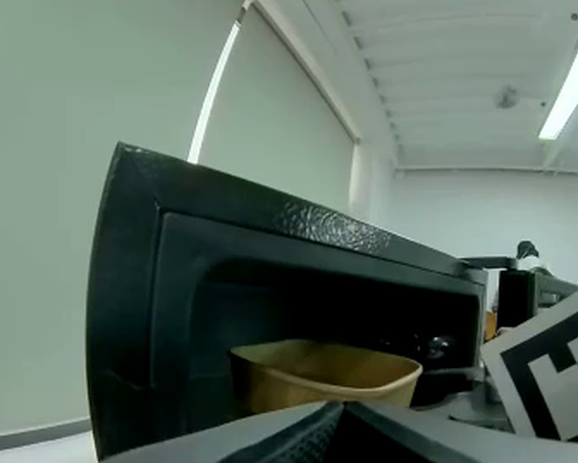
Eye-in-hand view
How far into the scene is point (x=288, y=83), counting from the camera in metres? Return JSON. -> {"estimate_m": 1.69}
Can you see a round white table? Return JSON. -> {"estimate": false}
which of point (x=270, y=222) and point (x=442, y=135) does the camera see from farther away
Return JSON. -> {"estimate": "point (x=442, y=135)"}
